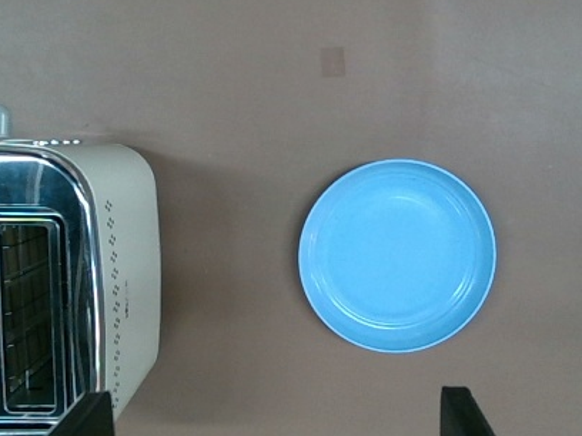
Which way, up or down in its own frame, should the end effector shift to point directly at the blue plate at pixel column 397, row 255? down
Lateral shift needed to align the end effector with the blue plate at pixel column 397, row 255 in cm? 9.4 centimetres right
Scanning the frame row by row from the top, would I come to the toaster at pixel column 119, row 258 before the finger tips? yes
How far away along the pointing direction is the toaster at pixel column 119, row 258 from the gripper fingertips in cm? 26.9 centimetres
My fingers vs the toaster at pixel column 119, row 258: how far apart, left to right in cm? 14.5 centimetres left
